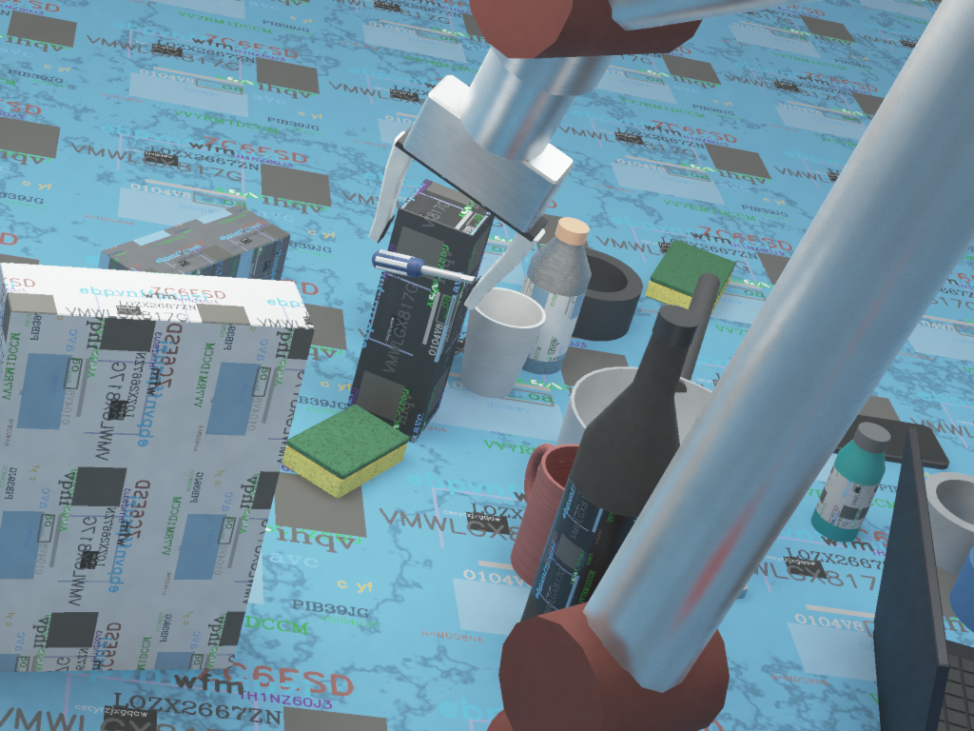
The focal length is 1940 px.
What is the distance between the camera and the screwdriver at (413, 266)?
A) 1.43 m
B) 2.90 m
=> A
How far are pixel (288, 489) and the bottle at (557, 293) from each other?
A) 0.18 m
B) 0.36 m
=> B
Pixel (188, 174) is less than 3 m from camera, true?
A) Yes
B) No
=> A
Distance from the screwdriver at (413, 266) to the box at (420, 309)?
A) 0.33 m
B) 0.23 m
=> B
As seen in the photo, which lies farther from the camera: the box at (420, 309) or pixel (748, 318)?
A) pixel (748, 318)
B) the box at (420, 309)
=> A
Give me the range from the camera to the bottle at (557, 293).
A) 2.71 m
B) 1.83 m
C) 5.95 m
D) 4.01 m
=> B
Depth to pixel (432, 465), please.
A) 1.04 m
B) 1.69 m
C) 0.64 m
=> B
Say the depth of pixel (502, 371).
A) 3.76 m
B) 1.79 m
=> B
